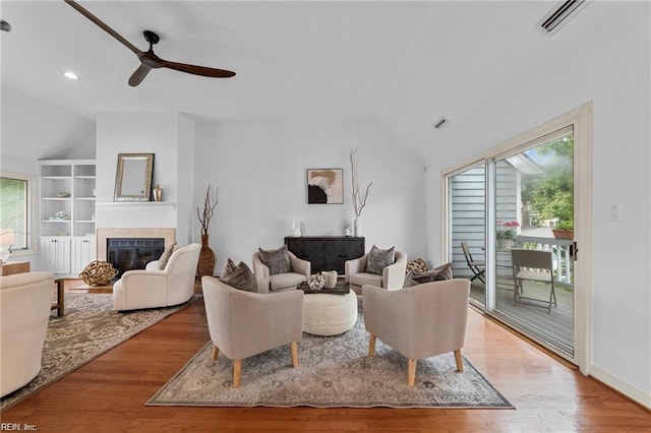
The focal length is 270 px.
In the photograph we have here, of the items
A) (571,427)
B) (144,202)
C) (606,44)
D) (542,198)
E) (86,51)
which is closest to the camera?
(571,427)

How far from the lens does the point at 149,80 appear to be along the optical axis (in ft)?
13.6

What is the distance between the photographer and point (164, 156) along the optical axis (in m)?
5.31

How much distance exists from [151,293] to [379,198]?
432 cm

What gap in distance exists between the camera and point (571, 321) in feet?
8.46

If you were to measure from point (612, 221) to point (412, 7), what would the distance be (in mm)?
2523

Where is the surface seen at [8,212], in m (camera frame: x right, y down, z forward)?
(-6.35, -0.07, 5.50)

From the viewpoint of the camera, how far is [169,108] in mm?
5133

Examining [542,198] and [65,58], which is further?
[65,58]

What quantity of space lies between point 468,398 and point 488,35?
308 cm

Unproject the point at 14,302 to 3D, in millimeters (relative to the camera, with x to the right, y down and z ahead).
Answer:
(-2129, 589, 1880)

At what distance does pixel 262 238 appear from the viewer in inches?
228

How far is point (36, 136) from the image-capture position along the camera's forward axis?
5391mm

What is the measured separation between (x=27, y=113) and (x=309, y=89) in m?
5.08

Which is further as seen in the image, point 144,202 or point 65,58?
point 144,202

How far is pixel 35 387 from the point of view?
209cm

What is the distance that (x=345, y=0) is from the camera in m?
2.62

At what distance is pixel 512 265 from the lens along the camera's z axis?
10.8 ft

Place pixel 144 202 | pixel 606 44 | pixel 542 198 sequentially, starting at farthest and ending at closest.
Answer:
pixel 144 202
pixel 542 198
pixel 606 44

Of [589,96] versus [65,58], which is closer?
[589,96]

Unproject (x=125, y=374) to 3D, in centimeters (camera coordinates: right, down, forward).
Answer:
(-167, 132, 229)

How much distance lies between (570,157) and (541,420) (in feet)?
7.17

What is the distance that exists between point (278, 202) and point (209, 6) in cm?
360
